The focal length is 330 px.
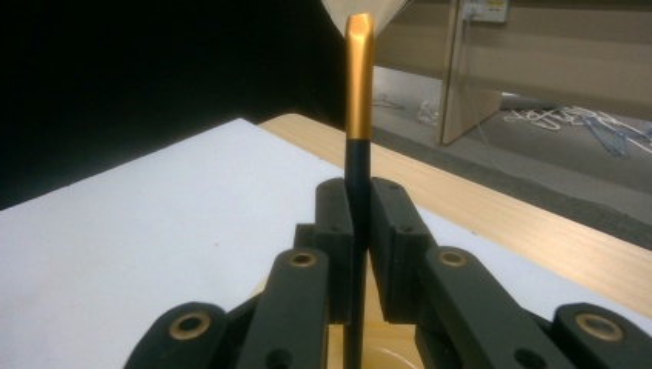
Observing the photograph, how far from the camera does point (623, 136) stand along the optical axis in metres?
1.701

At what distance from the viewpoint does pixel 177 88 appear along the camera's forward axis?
793 millimetres

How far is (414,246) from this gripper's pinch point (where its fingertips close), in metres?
0.039

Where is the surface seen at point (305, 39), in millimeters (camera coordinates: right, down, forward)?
(-65, -494, 1122)

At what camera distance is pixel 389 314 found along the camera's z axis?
0.263 feet

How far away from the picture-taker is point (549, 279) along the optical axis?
24.3cm

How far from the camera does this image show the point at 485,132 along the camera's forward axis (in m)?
1.835

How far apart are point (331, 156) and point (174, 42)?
548 mm

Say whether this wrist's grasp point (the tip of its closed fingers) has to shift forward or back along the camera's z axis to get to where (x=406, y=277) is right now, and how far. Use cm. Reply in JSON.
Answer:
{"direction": "back", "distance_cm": 3.5}

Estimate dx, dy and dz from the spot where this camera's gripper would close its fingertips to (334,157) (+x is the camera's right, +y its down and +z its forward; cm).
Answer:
(0.4, -4.6, 33.5)

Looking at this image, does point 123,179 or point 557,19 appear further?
point 557,19

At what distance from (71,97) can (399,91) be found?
82.73 inches

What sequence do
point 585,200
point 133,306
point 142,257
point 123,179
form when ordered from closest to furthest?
point 133,306 < point 142,257 < point 123,179 < point 585,200

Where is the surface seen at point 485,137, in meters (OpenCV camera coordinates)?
(0.859, -0.257, 1.779)

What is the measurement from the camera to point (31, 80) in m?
0.571

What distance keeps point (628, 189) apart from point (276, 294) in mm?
1814

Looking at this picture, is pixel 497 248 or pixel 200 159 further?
pixel 200 159

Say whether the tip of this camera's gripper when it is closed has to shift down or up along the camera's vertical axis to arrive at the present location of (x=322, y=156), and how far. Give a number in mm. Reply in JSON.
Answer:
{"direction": "up", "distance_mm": 48}

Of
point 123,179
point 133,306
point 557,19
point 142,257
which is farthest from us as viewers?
point 557,19

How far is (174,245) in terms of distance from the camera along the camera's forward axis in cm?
30.7

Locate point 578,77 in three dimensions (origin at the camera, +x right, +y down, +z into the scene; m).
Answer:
(0.942, -0.400, 1.225)

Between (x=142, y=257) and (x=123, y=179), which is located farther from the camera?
(x=123, y=179)

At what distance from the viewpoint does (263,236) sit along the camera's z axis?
0.307 meters

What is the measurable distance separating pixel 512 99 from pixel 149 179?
7.278ft

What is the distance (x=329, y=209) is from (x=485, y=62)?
160.9cm

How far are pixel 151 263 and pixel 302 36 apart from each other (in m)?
0.996

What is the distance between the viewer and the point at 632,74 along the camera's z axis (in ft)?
3.649
